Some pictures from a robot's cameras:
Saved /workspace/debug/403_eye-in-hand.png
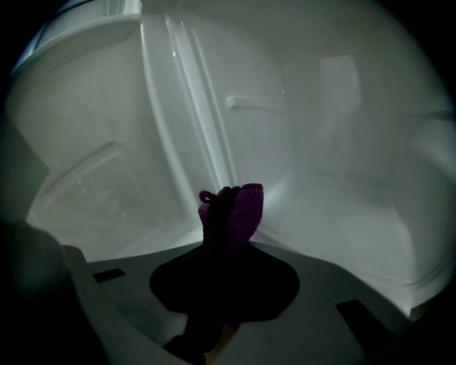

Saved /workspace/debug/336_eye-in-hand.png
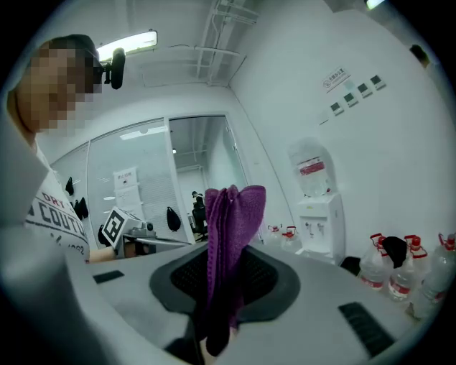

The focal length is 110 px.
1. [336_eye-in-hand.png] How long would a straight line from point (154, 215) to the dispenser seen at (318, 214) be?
About 149.5 cm.
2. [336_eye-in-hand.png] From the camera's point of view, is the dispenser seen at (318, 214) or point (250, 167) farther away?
Point (250, 167).
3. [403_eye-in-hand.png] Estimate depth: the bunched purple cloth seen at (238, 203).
About 8.3 cm.
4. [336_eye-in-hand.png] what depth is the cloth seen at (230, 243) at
About 7.8 cm.
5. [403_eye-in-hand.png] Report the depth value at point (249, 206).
About 8.4 cm.
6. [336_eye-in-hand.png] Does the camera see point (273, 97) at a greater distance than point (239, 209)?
Yes.
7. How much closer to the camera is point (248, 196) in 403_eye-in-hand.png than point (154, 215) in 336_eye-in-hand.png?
93.8 cm.
